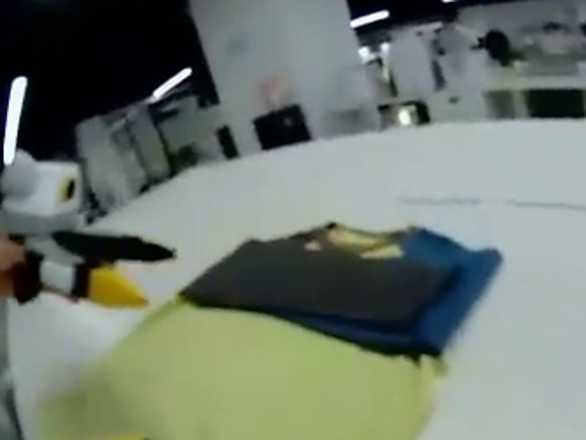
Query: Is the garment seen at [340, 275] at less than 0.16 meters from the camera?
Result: no
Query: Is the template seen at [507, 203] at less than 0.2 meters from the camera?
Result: no
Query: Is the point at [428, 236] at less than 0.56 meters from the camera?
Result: yes
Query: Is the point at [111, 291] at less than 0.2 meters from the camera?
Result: no
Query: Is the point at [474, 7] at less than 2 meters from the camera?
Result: no
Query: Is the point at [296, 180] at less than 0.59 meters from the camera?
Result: no
